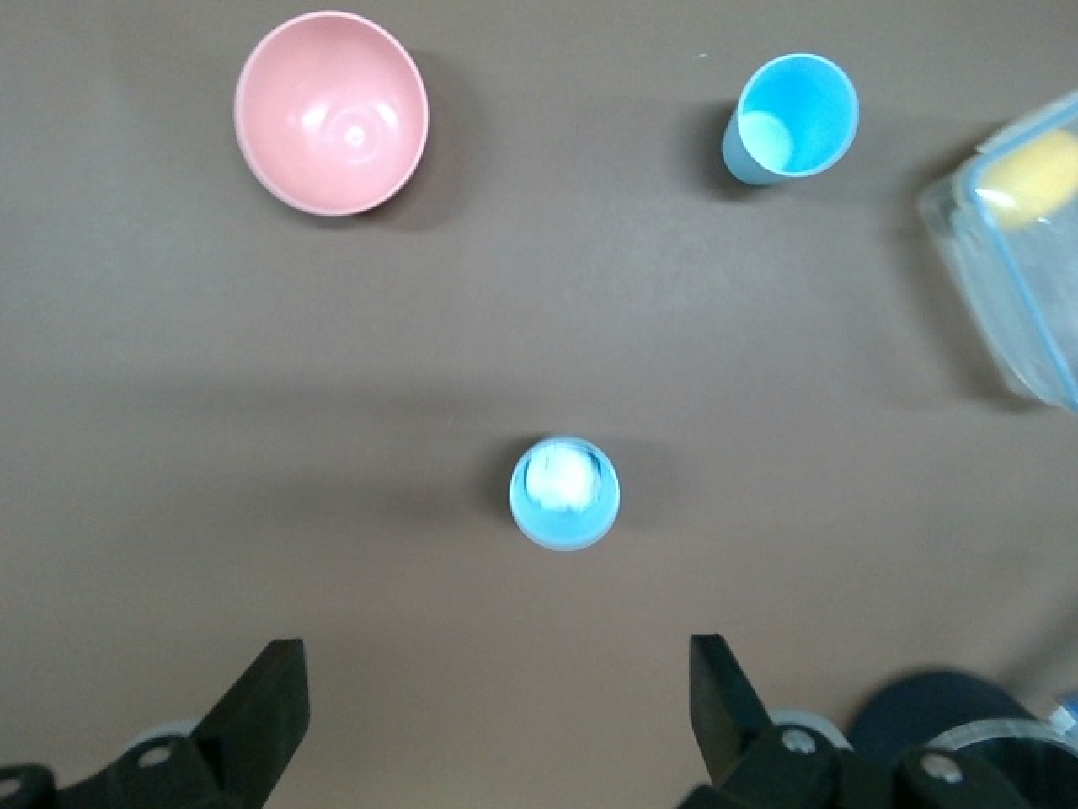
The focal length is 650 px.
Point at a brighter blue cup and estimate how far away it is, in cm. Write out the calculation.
Pixel: (792, 127)
Edges: (790, 54), (790, 177)
Apparent size = 177 - 54 = 123 px
Physical size ≈ 8.4 cm
Distance = focal length · physical size / apparent size = 650 · 8.4 / 123 = 44.4 cm
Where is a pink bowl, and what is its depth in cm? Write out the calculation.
Pixel: (330, 113)
Edges: (234, 113), (428, 113)
Apparent size = 428 - 234 = 194 px
Physical size ≈ 13.5 cm
Distance = focal length · physical size / apparent size = 650 · 13.5 / 194 = 45.2 cm
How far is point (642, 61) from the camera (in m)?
0.480
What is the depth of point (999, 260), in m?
0.440
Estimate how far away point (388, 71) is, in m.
0.464
